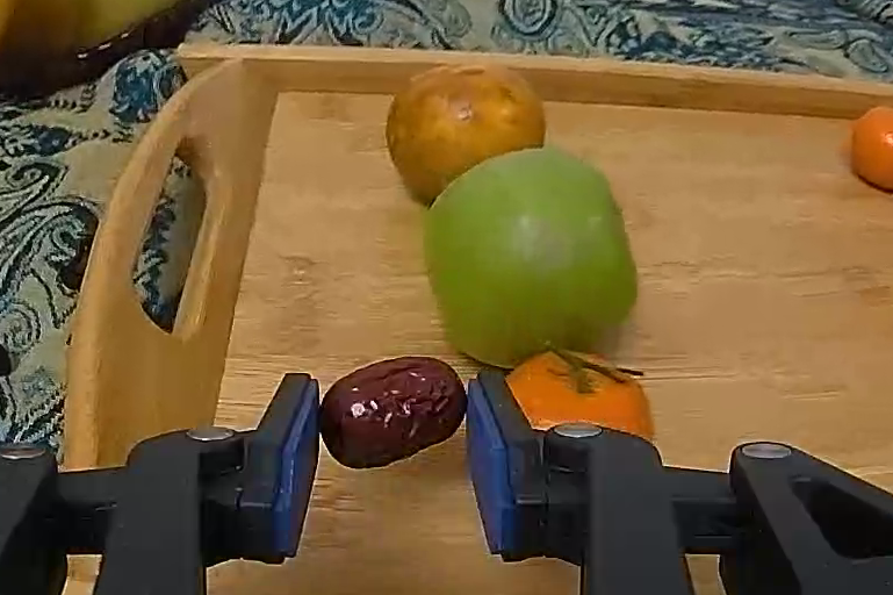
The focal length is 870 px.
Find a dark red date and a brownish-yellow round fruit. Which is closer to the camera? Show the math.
Dark red date: at (391, 409), depth: about 14.8 cm
Brownish-yellow round fruit: at (462, 129), depth: about 27.3 cm
Compare the depths: 14.8 < 27.3
Closer: dark red date
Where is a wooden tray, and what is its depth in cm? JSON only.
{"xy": [753, 334], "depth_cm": 25.6}
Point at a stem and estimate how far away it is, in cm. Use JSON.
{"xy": [602, 368], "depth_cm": 19.7}
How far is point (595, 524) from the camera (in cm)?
8.1
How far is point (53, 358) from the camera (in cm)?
24.3
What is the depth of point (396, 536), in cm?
19.4
